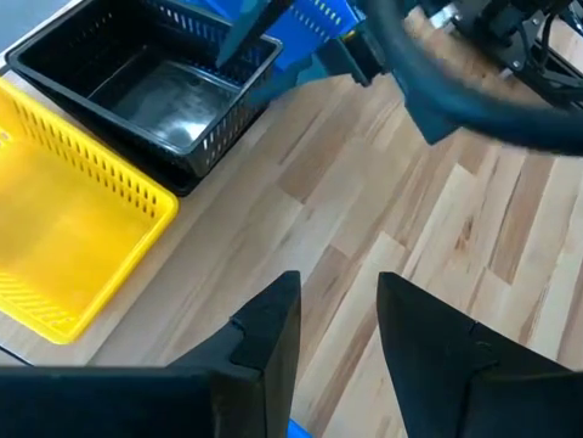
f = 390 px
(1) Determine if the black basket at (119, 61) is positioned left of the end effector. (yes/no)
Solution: yes
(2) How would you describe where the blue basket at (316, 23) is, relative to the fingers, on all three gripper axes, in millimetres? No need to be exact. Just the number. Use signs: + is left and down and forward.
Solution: [5, -114, 382]
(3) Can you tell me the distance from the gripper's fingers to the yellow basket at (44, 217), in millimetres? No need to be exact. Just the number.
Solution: 339
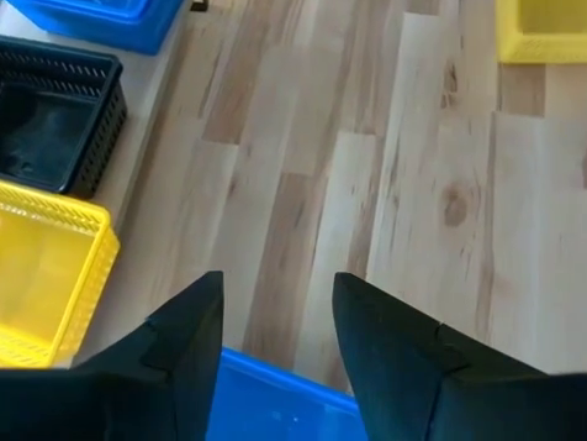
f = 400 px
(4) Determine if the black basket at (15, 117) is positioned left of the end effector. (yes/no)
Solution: yes
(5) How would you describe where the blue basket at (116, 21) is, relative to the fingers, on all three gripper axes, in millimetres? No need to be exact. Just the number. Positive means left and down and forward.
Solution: [121, -99, 266]
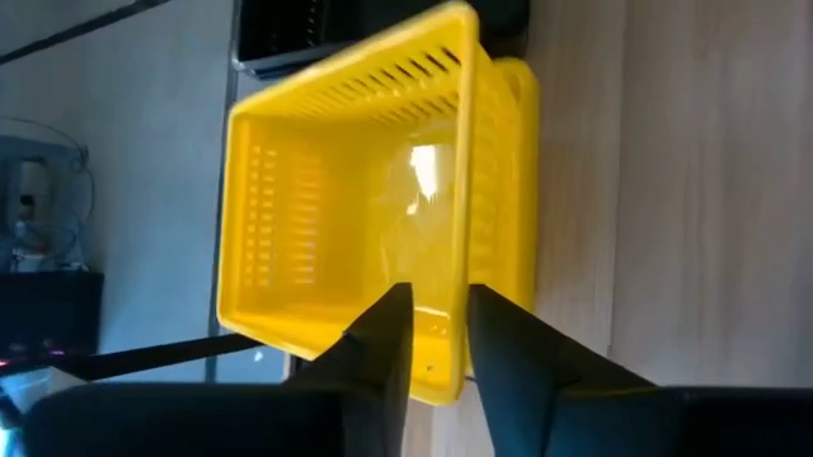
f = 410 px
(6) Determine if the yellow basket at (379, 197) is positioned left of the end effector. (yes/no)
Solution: yes
